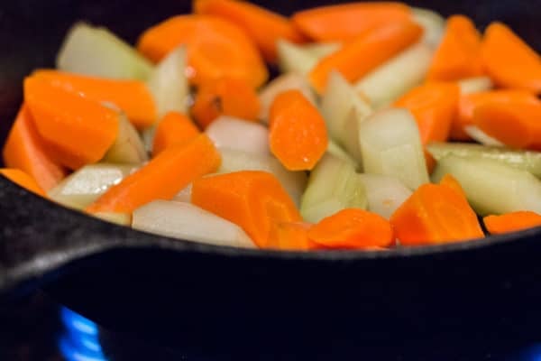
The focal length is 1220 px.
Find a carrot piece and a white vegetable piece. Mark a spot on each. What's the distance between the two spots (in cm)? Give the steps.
Carrot piece: pixel (160, 177), depth ≈ 40.6 cm
White vegetable piece: pixel (188, 224), depth ≈ 37.4 cm
Gap in the image plane ≈ 1.8 cm
Depth gap = 40.6 - 37.4 = 3.2 cm
Distance = √(gap in the image plane² + depth gap²) = √(1.8² + 3.2²) = 3.7 cm
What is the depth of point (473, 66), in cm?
50.3
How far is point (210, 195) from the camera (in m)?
0.386
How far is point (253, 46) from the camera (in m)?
0.528
